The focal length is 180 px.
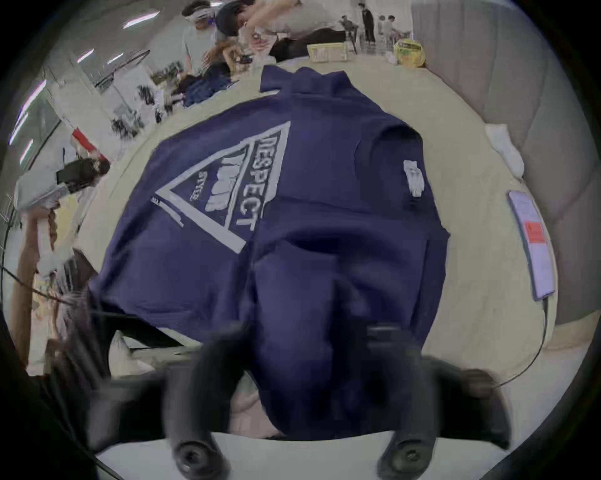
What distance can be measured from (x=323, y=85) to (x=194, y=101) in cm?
61.6

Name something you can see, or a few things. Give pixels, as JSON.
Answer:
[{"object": "shirt", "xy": [308, 147]}]

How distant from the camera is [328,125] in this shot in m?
0.216

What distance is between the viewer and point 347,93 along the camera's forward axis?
24.0cm

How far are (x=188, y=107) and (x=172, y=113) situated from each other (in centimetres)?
16.9

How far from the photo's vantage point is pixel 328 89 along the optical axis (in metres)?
0.248

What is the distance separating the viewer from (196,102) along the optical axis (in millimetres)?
482

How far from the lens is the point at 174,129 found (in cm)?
39.1

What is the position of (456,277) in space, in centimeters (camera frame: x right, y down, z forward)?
(15.9, 3.8, 13.4)

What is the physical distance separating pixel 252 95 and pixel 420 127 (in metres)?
0.398

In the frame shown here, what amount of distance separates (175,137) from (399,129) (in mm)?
501

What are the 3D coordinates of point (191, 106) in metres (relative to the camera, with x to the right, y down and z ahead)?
(-0.427, -0.524, 0.478)

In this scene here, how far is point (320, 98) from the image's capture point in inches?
9.47

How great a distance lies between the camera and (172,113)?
0.552 meters

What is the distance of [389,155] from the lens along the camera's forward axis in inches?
6.37
